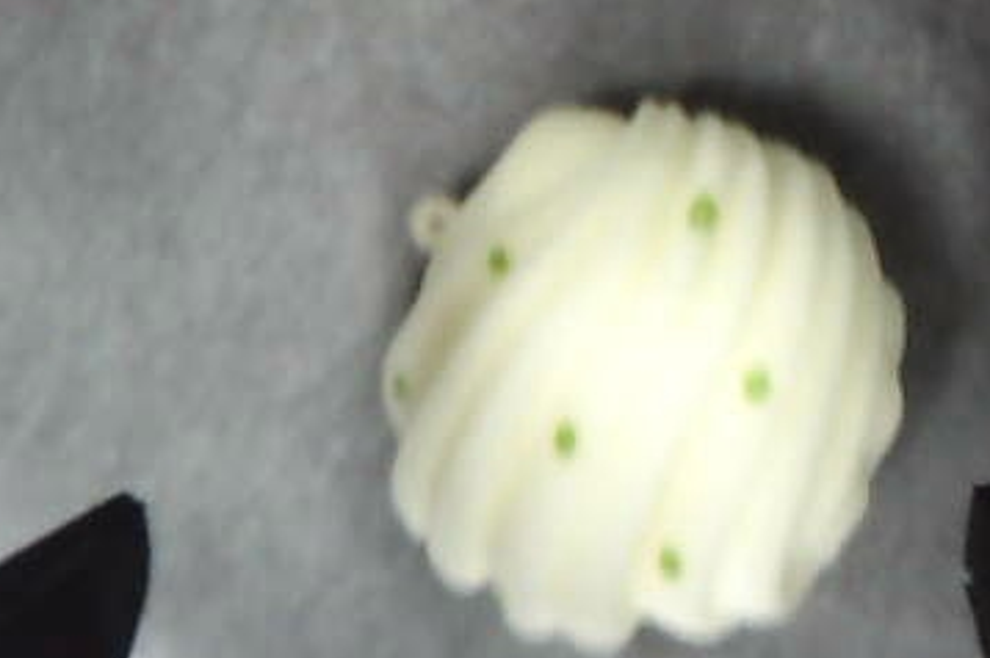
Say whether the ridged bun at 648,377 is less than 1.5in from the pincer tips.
yes
